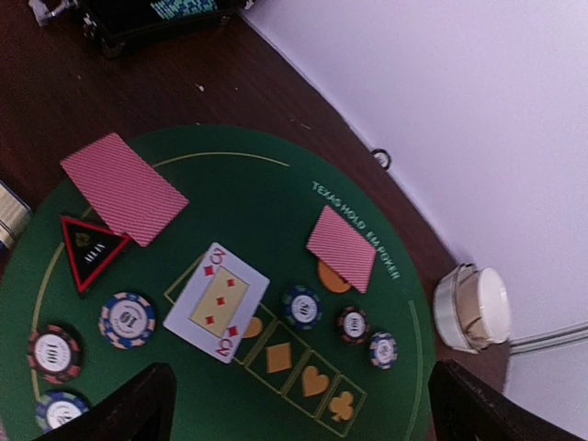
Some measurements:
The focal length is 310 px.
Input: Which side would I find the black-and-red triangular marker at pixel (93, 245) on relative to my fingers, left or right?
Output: left
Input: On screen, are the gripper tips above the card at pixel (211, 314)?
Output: no
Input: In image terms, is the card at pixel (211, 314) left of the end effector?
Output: yes
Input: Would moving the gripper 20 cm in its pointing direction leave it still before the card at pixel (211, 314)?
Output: no
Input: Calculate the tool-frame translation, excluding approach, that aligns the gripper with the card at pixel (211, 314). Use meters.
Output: left 0.074 m, down 0.084 m
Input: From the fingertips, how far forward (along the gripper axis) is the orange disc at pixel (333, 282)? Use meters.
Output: 0.208 m
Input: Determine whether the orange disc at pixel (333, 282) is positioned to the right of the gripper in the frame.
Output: yes
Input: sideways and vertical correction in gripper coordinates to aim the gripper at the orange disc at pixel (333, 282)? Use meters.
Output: right 0.035 m, down 0.105 m
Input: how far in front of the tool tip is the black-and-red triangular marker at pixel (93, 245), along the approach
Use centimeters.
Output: 11.1 cm
